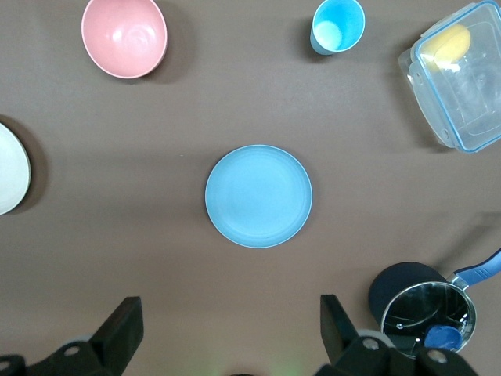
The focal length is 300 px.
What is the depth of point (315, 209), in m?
0.593
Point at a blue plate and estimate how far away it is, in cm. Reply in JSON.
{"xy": [258, 191], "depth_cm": 58.3}
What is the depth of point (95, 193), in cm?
59.4
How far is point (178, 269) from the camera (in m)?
0.626
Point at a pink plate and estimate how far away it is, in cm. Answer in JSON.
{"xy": [124, 31], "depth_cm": 51.3}
